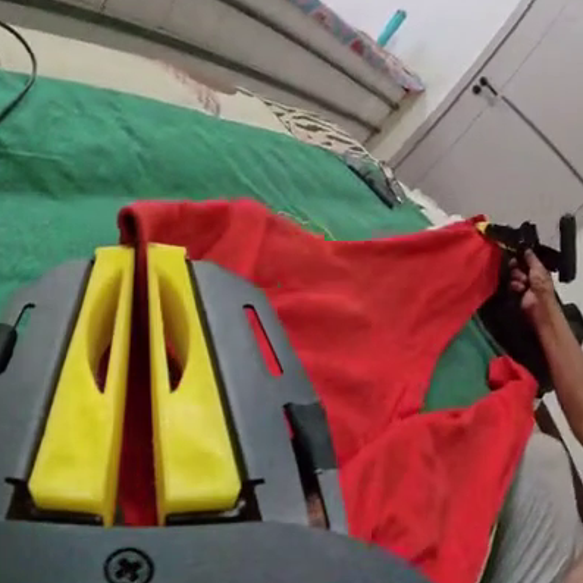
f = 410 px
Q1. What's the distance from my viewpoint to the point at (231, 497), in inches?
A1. 2.7

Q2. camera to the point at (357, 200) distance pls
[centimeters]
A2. 86.7

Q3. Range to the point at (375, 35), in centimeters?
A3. 255.7

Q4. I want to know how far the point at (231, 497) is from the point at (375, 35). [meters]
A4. 3.102

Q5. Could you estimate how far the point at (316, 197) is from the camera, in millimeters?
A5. 707

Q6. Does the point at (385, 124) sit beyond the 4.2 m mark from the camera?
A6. no

